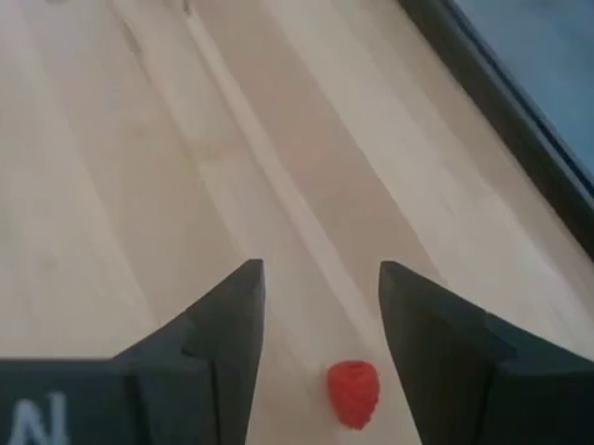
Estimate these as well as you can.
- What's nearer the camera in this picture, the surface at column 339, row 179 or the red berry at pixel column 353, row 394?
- The red berry at pixel column 353, row 394, I think.
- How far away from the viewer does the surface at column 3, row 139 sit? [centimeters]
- Looks like 17.7 cm.
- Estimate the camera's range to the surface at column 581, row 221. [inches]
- The surface at column 581, row 221 sits about 10.0 in away.
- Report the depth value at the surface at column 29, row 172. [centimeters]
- 17.6 cm, roughly.
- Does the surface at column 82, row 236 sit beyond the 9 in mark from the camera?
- no
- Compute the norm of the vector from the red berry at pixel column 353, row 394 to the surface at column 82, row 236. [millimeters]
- About 133 mm.
